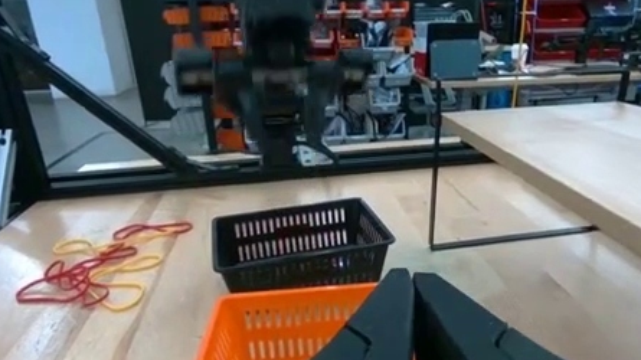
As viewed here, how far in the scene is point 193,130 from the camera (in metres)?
2.914

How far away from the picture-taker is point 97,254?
1.794 feet

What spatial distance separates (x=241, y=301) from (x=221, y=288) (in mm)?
131

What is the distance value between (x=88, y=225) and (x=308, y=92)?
0.378 m

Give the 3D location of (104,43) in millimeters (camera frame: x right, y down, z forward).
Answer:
(-1646, -1038, 3779)

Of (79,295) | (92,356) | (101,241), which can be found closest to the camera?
(92,356)

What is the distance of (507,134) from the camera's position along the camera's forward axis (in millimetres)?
349

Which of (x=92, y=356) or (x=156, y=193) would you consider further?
(x=156, y=193)

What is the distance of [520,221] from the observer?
0.544m

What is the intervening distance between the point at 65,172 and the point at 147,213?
0.236 metres

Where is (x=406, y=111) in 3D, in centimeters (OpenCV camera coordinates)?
(46.1, -36.0, 244.9)

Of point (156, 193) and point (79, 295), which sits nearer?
point (79, 295)

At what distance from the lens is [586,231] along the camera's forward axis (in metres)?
0.505

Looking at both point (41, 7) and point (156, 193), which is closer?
point (156, 193)

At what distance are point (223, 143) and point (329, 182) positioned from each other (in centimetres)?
210.4

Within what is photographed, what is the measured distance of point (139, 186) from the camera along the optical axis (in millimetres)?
739

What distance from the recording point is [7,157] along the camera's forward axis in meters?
0.672

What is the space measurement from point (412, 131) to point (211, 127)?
114.5 cm

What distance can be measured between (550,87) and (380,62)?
0.883 metres

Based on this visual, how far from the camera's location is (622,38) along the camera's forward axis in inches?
105.72

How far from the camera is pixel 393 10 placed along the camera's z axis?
221.8 centimetres

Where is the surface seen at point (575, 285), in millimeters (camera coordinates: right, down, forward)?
(236, 98, 403)

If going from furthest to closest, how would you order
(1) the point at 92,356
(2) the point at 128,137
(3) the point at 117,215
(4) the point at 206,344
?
1. (2) the point at 128,137
2. (3) the point at 117,215
3. (1) the point at 92,356
4. (4) the point at 206,344
